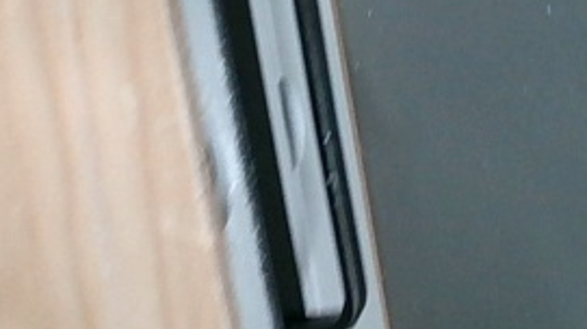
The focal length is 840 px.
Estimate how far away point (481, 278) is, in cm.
47.1
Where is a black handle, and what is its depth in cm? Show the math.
Position in the image: (304, 325)
Edges: (240, 128), (336, 111)
Span in pixels = √((336 − 240)² + (128 − 111)²) = 97 px
Real span ≈ 3.9 cm
Depth = focal length × real span ÷ span in pixels = 840 × 3.9 ÷ 97 = 33.8 cm
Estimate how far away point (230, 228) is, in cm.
29.5
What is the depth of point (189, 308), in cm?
28.9
